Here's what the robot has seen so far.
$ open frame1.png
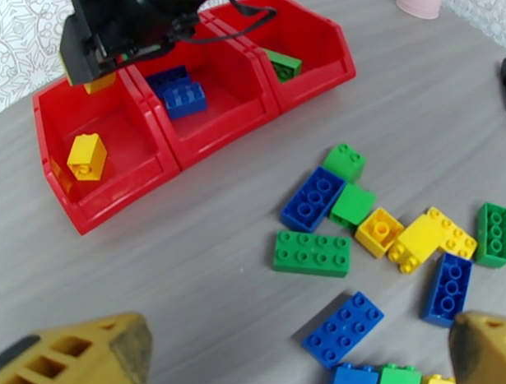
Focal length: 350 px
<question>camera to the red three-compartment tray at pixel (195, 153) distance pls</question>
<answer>33.0 cm</answer>
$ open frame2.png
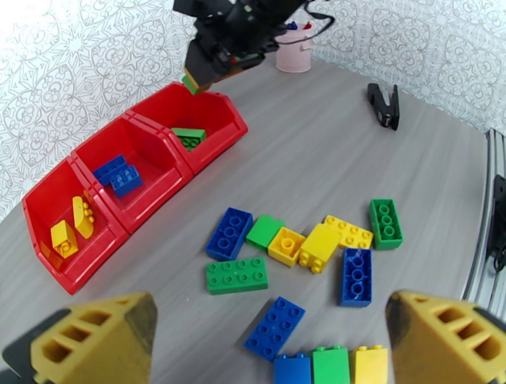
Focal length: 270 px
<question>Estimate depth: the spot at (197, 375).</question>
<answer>21.3 cm</answer>
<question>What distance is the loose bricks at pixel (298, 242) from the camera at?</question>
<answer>29.5 cm</answer>
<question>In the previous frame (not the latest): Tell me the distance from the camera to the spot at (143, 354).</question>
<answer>9.3 cm</answer>
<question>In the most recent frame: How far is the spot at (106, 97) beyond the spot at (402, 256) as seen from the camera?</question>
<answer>22.2 cm</answer>
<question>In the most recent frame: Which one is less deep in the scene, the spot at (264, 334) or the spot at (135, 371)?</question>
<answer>the spot at (135, 371)</answer>
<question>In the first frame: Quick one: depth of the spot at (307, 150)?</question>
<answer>36.8 cm</answer>
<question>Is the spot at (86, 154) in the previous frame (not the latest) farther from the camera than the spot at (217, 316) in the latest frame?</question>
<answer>yes</answer>
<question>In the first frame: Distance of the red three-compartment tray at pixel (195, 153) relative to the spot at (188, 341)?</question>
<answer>17.5 cm</answer>
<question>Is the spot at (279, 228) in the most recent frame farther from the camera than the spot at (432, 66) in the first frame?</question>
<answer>no</answer>
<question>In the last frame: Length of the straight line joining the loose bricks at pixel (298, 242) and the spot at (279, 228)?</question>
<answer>2.8 cm</answer>
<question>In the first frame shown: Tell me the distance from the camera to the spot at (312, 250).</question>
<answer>28.7 cm</answer>
